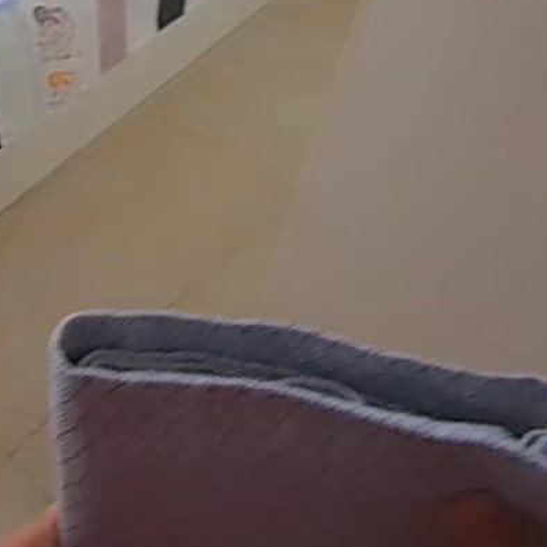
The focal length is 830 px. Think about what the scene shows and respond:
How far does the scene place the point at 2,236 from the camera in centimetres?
158.7

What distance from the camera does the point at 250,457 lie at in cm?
34.5

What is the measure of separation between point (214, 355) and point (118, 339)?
0.137ft

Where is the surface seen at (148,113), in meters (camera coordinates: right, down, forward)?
(-0.291, -0.371, 1.893)

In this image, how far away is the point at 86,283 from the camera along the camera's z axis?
1638mm

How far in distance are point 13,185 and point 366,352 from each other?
133.2 cm

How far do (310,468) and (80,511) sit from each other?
12.0cm

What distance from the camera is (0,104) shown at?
4.518 feet

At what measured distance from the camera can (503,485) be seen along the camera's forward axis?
0.355 meters

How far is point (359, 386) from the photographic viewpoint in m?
0.354

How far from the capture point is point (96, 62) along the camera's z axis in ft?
5.008

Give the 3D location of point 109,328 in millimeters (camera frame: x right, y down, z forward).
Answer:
(-68, 22, 344)

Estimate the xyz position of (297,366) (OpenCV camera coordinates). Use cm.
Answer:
(0.9, 3.8, 35.8)

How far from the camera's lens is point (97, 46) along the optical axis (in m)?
1.484

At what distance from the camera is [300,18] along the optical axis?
6.498 feet
